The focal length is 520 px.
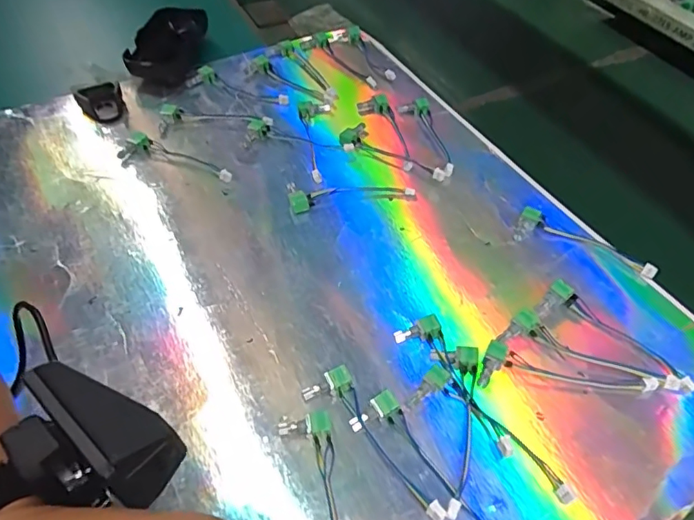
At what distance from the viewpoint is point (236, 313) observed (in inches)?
12.84

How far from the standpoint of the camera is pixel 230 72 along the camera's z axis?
494mm

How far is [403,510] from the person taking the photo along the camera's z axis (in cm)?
25.1

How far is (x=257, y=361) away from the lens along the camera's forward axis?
1.003 ft

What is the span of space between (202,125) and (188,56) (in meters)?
0.084

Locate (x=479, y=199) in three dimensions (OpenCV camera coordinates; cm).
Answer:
(9.9, -4.5, 38.8)

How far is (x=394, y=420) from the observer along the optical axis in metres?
0.278

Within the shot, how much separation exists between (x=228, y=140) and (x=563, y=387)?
0.308 metres

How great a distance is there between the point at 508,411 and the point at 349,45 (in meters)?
0.383

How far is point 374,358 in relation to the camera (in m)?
0.306

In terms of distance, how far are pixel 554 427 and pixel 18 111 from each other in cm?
46.8

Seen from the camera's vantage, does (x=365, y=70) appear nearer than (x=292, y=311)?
No

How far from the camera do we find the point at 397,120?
449 millimetres

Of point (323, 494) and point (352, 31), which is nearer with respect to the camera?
point (323, 494)

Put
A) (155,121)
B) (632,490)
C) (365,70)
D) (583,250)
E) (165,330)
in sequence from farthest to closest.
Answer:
(365,70) → (155,121) → (583,250) → (165,330) → (632,490)

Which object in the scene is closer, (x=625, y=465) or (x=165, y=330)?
(x=625, y=465)

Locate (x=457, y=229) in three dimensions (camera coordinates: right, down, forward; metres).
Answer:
(0.079, -0.022, 0.373)

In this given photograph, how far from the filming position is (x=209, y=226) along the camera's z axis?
374 millimetres

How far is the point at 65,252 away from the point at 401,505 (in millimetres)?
269

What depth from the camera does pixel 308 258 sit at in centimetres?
35.6

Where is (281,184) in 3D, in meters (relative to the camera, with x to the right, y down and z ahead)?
(-0.050, -0.058, 0.396)

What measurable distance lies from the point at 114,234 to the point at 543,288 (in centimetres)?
29.2

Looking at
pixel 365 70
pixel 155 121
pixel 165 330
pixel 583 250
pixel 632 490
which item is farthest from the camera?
pixel 365 70
